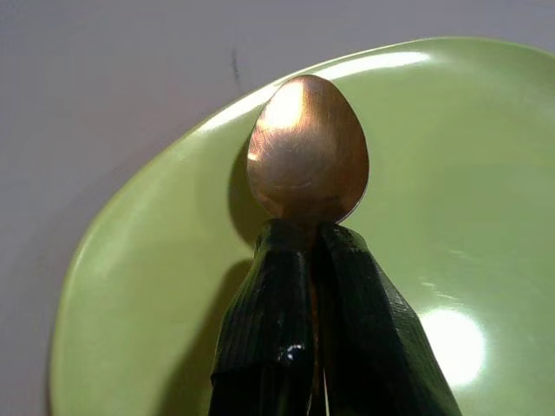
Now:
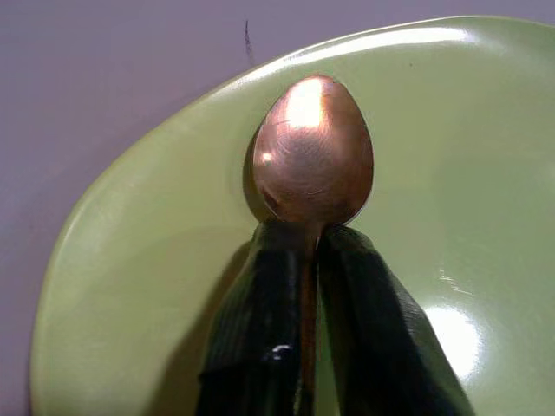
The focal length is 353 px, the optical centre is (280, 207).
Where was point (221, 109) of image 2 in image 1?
[213, 136]
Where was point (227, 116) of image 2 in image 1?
[219, 142]
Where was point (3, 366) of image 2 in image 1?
[17, 389]
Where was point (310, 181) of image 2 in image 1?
moved
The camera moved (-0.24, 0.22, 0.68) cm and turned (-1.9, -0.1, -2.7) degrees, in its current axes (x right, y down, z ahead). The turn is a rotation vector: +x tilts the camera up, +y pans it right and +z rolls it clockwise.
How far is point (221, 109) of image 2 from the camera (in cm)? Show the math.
Same point in image 1: (213, 136)
Lens distortion: small
Without the rotation = (213, 136) rotated by (1.9, 0.1, 2.7) degrees = (217, 121)
Disparity in y = 121 - 109 = 12 px
Pixels from centre = 121 - 207 = -86 px
Depth = (focal length * move down - pixels from centre * move ahead) / disparity = (353 * 0.22 - (-86) * 0.68) / 12 = (77.66 - (-58.48)) / 12 = 136.14 / 12 = 11.3 cm
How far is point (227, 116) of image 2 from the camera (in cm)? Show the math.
Same point in image 1: (219, 142)
Lens distortion: small
Without the rotation = (219, 142) rotated by (1.9, 0.1, 2.7) degrees = (223, 127)
Disparity in y = 127 - 116 = 11 px
Pixels from centre = 127 - 207 = -80 px
Depth = (focal length * move down - pixels from centre * move ahead) / disparity = (353 * 0.22 - (-80) * 0.68) / 11 = (77.66 - (-54.4)) / 11 = 132.06 / 11 = 12.0 cm
